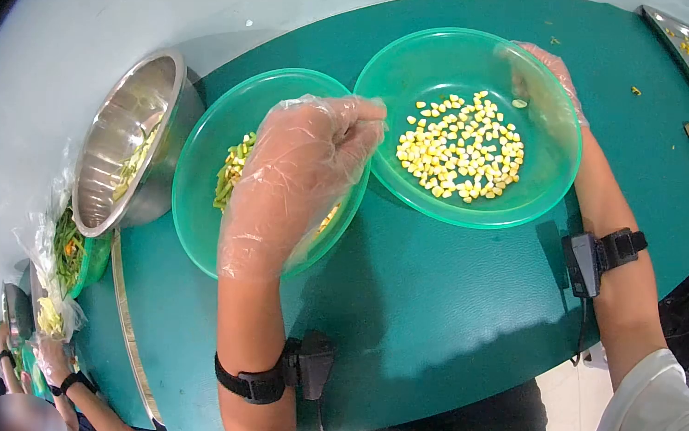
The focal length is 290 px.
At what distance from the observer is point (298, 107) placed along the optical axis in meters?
0.170

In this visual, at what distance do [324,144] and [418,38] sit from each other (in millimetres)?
211

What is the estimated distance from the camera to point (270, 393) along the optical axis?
195mm

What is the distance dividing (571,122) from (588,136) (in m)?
0.038

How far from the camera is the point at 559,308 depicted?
0.806ft

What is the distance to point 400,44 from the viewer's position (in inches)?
10.84

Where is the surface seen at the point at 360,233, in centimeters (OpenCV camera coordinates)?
(1.8, 1.9, 30.9)

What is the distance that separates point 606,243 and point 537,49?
0.792ft

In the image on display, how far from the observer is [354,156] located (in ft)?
0.644

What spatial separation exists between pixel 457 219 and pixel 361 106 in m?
0.125

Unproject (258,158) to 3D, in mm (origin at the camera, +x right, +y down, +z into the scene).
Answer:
(-55, -37, 172)

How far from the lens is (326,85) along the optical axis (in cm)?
28.0

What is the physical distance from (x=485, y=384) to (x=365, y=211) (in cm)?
24.3

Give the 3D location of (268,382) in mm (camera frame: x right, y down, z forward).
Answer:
(-64, 130, 193)

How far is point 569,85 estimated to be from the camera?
0.738ft

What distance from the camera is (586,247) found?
21.0cm

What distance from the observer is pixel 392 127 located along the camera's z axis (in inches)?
12.37

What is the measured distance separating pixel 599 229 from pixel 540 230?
74 mm
